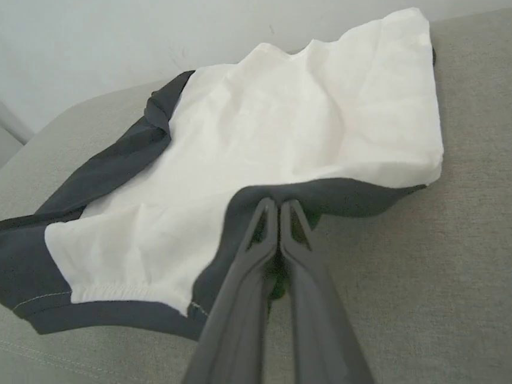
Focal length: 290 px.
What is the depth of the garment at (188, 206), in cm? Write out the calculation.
Physical size ≈ 42.8 cm
Edge pixels: (22, 317), (430, 45)
Size in the image = √((430 − 22)² + (317 − 45)²) = 490 px
Distance from the camera = focal length × physical size / size in the image = 290 × 42.8 / 490 = 25.3 cm
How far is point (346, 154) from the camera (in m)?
0.250
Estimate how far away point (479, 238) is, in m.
0.188
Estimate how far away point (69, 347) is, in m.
0.240
